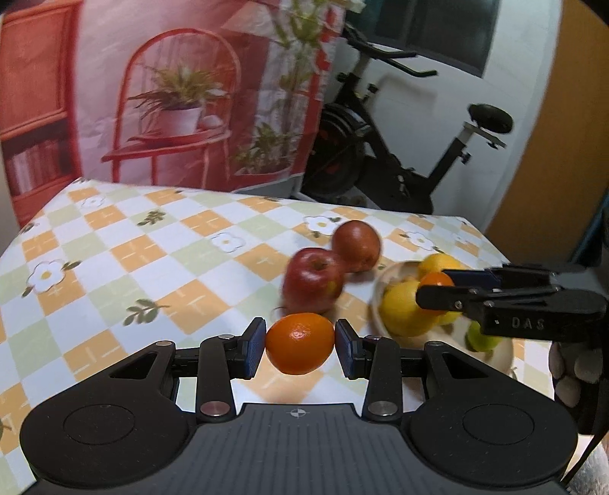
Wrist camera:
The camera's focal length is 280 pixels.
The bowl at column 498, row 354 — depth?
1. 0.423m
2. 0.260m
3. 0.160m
2
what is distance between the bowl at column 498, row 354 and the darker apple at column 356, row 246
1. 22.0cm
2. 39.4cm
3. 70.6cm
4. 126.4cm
1
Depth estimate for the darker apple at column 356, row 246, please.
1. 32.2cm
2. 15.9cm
1
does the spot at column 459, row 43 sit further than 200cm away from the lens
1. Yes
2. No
2
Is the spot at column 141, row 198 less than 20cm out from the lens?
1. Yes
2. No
2
